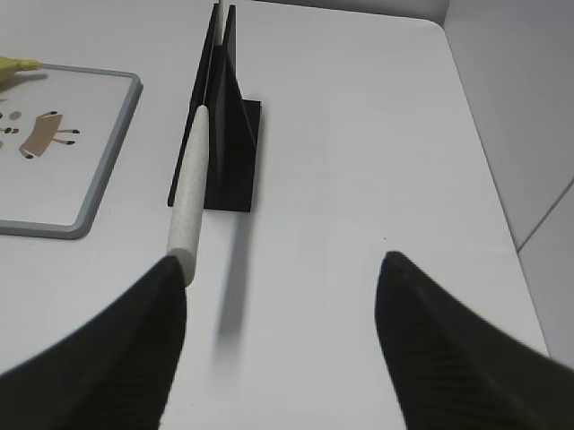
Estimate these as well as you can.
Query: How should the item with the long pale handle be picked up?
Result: Grip it firmly by the pale handle and draw it away slowly so the black stand doesn't tip over.
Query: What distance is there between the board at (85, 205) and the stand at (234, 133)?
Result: 6.1 inches
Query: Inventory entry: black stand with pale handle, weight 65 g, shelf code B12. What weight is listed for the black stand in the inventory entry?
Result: The listed weight is 65 g.
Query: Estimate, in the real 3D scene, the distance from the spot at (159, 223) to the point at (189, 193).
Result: 5.3 inches
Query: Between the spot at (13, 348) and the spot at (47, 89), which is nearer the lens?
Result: the spot at (13, 348)
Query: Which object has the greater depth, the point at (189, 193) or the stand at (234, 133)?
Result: the stand
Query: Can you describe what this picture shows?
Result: A black stand with a long pale handle sticking out of it sits on a white surface, next to a grey-edged white board or tray with a brown item and a yellow item at the left.
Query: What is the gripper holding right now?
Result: Nothing, it's empty
